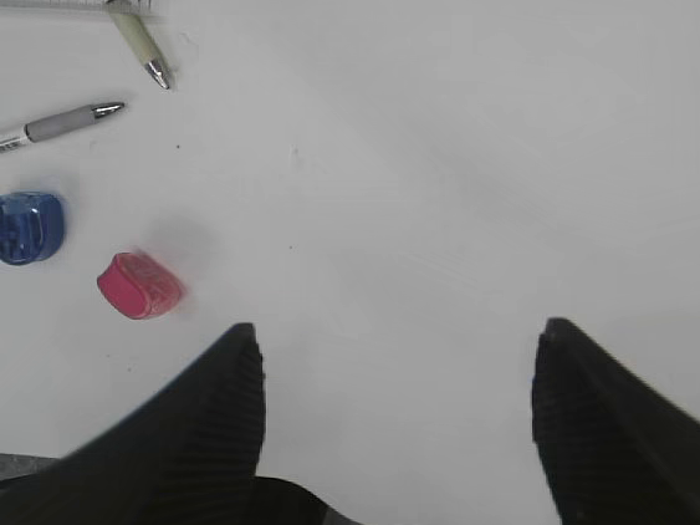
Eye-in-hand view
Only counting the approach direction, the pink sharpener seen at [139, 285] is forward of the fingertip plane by 0.182 m.
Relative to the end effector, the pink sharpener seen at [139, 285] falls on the left.
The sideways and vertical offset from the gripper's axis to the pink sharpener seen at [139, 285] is 0.131 m left and 0.096 m down.
